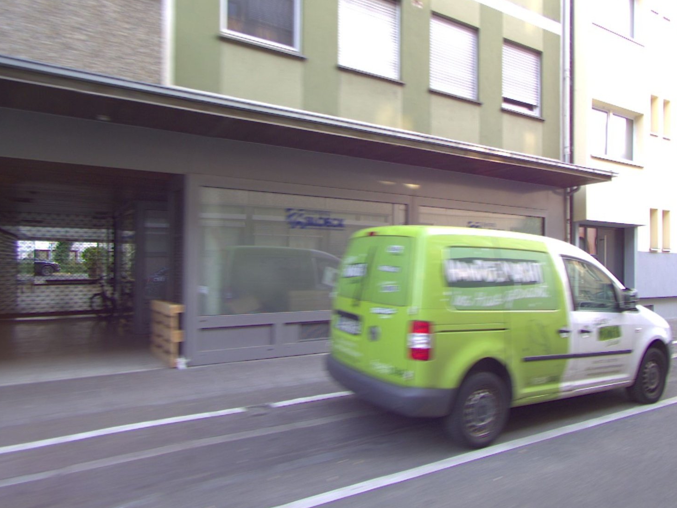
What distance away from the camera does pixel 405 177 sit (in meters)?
7.90

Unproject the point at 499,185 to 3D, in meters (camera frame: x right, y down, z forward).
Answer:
(3.24, -1.33, 9.06)

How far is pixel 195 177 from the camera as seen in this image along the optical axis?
245 inches

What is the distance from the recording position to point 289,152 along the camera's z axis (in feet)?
22.5

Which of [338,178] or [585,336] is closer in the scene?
[585,336]

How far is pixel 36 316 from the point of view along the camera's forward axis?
451 inches

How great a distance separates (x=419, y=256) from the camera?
3.68 meters

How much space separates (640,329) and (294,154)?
16.5 ft

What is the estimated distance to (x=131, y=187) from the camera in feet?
26.8

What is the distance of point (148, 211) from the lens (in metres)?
9.07

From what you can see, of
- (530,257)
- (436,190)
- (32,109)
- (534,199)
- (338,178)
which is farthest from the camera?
(534,199)

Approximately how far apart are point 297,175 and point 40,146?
3217 mm

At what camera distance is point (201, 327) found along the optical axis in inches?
246

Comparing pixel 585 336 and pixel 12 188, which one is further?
pixel 12 188

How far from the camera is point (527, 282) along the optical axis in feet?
13.6

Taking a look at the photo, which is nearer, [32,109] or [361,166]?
[32,109]

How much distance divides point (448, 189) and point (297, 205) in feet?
10.1

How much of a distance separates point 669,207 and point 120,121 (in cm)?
1348

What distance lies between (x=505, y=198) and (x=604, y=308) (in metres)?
4.79

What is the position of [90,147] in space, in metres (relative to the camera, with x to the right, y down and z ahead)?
(-2.99, -1.23, 5.61)

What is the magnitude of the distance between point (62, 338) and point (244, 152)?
15.0ft

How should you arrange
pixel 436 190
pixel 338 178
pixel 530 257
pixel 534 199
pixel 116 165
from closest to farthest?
pixel 530 257
pixel 116 165
pixel 338 178
pixel 436 190
pixel 534 199

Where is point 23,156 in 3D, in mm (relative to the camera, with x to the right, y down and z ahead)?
(-3822, -1137, 5696)
